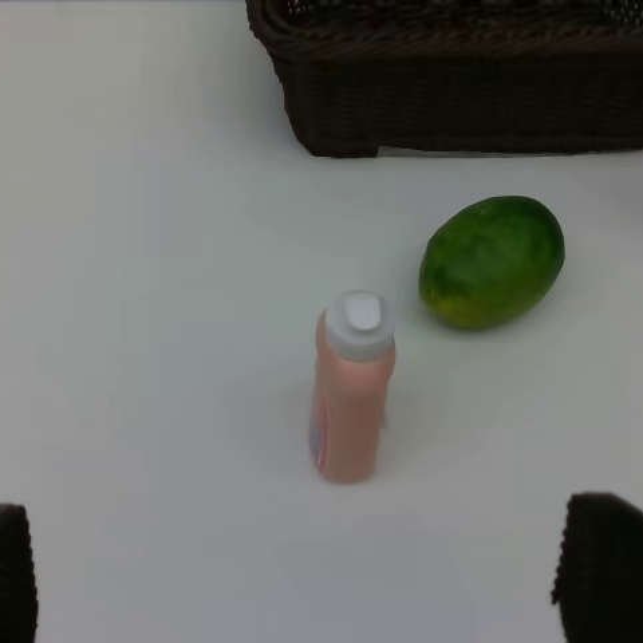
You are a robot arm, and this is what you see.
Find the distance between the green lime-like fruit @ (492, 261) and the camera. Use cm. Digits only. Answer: 40.8
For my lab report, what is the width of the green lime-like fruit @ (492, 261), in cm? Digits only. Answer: 7.9
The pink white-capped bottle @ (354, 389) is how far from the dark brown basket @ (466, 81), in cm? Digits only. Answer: 23.8
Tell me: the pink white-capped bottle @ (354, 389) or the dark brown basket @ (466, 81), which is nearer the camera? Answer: pink white-capped bottle
